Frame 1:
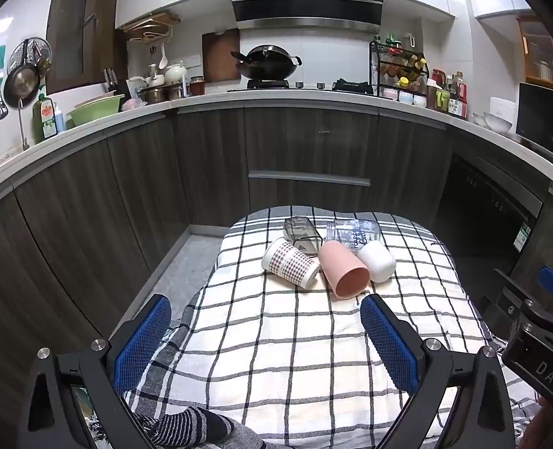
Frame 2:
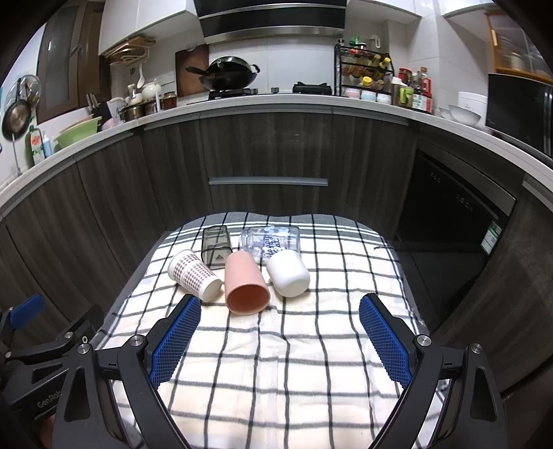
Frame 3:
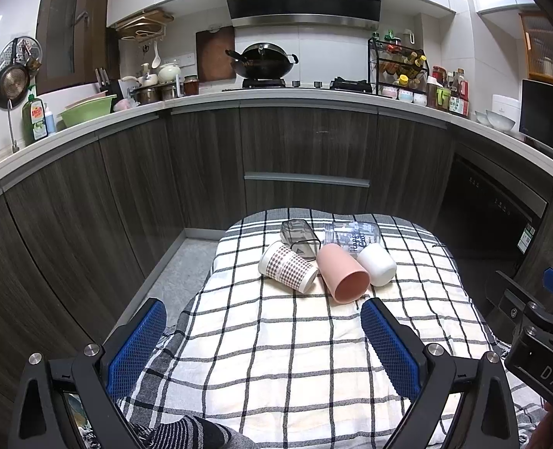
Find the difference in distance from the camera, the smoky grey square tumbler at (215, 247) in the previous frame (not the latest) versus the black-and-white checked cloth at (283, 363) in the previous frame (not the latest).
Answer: 14.0 cm
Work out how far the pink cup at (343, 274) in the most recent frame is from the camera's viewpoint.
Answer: 37.3 cm
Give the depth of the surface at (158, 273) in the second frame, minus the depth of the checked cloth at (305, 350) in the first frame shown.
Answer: 11.1 cm
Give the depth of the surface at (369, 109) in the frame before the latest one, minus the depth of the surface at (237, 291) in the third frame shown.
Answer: 30.7 cm
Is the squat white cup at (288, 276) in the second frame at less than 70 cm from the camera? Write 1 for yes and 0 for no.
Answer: 1
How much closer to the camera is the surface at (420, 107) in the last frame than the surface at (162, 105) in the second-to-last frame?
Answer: 32.6 cm
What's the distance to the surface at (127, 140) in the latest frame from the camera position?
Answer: 75.3 cm
